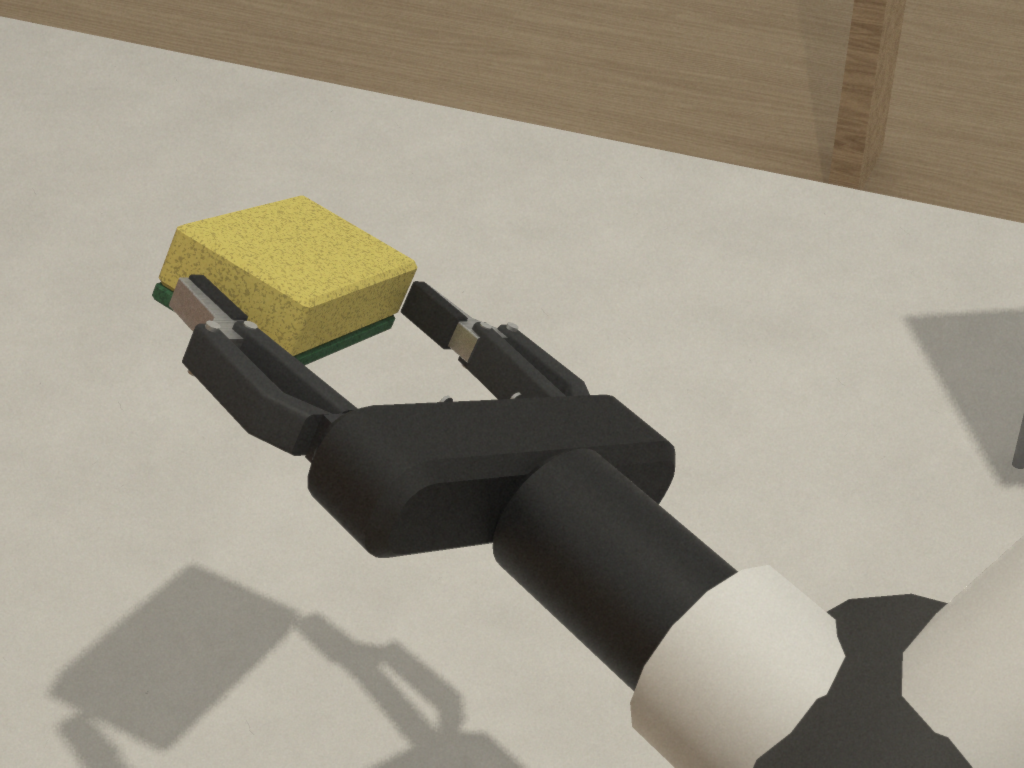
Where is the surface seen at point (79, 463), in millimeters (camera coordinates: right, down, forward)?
(-230, 42, 921)

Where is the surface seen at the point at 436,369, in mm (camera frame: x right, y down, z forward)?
(-43, -8, 995)

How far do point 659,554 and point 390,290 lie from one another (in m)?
0.177

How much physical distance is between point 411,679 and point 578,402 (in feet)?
0.863

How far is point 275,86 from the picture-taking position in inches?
50.49

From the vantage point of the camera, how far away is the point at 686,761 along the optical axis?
1.562ft

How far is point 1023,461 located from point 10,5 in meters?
2.829

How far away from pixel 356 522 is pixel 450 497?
29 millimetres

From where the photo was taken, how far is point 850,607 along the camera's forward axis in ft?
1.581

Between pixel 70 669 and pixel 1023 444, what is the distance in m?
0.501

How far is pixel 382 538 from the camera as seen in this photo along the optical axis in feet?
1.623

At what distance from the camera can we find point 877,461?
3.060 feet

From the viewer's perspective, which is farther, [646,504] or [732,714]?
[646,504]

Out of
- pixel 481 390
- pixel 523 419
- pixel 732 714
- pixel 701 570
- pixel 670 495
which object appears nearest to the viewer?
pixel 732 714

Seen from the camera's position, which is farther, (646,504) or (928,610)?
(646,504)

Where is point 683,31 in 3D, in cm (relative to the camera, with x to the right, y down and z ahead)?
(32.7, -67.2, 330.0)

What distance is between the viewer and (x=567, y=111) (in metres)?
3.026

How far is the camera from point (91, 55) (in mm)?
1320

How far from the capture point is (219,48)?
320.8cm

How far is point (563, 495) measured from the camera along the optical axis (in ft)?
1.688

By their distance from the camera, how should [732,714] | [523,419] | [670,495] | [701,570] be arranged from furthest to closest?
[670,495]
[523,419]
[701,570]
[732,714]

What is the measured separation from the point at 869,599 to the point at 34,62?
3.259 ft
